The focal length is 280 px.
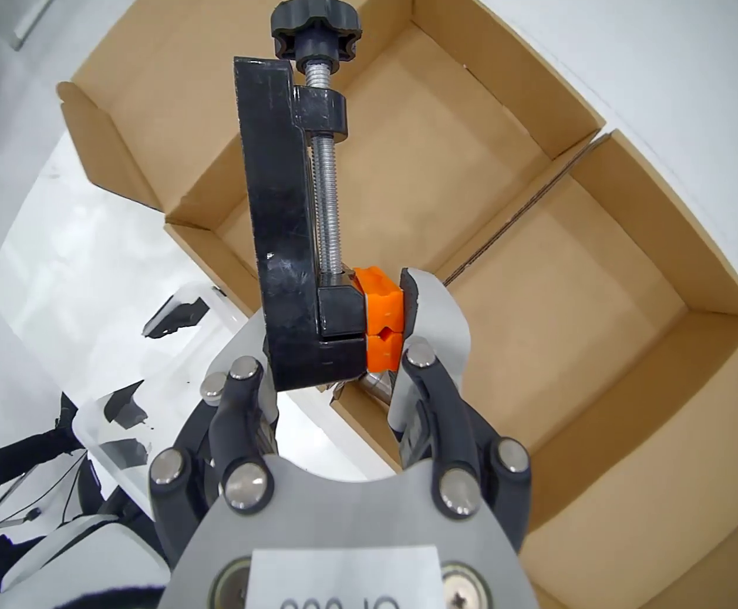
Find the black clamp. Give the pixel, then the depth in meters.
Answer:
(282, 231), 0.088 meters

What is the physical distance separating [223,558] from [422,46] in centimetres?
38.2

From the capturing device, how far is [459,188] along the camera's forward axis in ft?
0.91

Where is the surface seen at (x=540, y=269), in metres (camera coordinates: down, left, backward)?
(-0.035, -0.170, -0.282)

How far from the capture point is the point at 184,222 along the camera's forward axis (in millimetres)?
252

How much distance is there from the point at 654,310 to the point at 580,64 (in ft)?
0.87

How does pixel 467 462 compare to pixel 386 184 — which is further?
pixel 386 184

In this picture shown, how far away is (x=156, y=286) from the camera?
31.4 centimetres

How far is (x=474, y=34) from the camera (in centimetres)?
22.9

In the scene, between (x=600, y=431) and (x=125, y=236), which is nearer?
(x=600, y=431)

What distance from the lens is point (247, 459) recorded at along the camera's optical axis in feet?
0.20

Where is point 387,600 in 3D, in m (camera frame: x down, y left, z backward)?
(0.048, -0.003, -0.044)

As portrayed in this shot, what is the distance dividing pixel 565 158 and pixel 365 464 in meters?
0.36

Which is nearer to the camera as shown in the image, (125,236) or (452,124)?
(452,124)

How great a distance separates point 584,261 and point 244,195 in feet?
1.15

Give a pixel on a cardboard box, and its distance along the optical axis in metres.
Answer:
(441, 143), 0.274 metres

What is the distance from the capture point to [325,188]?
99mm

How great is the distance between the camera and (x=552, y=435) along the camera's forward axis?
30.0 centimetres

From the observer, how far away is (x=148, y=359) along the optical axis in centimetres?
32.6
